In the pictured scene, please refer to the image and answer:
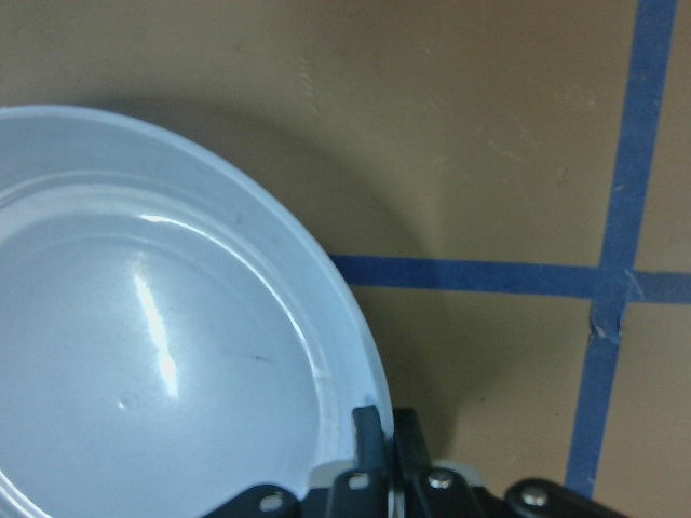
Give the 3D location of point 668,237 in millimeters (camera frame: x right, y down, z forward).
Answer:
(92, -5, 144)

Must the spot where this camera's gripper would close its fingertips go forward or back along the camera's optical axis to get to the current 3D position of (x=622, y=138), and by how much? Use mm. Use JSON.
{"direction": "back", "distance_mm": 20}

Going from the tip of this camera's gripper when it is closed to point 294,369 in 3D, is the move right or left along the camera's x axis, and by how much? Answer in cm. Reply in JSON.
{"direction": "left", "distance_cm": 3.2}

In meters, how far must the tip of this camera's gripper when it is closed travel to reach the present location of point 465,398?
0.030

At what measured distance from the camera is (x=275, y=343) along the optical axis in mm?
178

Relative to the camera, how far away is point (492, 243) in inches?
5.95

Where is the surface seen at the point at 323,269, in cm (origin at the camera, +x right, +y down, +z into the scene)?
(-0.9, 0.4, 15.6)

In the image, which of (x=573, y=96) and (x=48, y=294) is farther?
(x=48, y=294)

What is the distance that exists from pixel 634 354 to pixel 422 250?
0.240ft

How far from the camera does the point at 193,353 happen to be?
0.588 ft

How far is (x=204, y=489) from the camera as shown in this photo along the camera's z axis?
196 mm

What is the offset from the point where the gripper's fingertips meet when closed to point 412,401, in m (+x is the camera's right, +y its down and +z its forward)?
(0.010, -0.011, 0.008)

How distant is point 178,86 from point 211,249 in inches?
2.06

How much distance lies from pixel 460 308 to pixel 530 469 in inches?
2.49

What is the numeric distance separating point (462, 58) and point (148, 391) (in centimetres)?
15.6

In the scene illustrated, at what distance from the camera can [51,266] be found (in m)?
0.175

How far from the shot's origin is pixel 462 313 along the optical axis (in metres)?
0.158

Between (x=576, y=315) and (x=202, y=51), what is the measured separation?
0.138 meters

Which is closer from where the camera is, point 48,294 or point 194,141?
point 194,141

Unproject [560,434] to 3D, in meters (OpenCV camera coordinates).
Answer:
(0.069, 0.059, 0.164)

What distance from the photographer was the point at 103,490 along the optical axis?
0.201 m

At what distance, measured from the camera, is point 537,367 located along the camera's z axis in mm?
159

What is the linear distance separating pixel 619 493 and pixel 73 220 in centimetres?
20.6

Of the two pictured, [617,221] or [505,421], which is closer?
[617,221]

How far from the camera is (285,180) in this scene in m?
0.154
